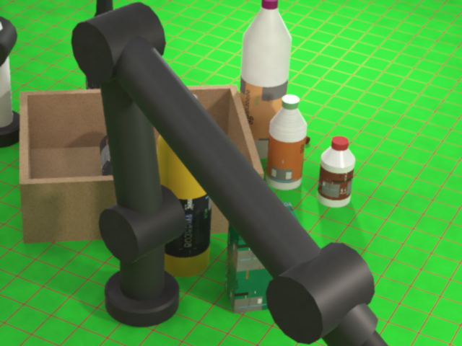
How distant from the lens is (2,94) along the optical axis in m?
2.13

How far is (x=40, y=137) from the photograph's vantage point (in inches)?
84.77

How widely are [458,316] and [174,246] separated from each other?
46.2cm

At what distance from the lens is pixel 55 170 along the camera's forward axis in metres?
2.11

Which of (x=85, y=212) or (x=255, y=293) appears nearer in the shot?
(x=255, y=293)

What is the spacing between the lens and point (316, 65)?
2497 millimetres

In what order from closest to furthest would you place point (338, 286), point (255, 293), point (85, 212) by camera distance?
point (338, 286) → point (255, 293) → point (85, 212)

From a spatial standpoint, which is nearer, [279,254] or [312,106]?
[279,254]

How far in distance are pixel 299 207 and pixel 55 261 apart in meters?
0.45

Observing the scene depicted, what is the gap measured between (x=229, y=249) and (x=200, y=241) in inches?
2.95

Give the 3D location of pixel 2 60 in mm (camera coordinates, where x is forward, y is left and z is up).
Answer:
(2066, 408, 202)

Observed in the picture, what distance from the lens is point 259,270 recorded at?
5.806 feet

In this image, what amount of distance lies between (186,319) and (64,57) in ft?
2.89

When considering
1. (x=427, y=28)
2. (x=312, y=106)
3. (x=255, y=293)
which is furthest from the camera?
(x=427, y=28)

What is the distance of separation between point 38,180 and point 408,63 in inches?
38.91

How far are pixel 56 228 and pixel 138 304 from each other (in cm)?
24.5

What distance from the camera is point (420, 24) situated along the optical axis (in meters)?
2.69

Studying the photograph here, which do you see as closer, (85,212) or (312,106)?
(85,212)

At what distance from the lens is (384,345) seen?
1.39 m

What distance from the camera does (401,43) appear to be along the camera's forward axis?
8.544 ft

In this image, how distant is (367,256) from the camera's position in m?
1.95

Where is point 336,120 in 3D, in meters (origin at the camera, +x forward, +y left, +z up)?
(2.312, -0.211, 0.106)

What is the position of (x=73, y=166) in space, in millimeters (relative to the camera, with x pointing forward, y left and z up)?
(2122, 288, 11)
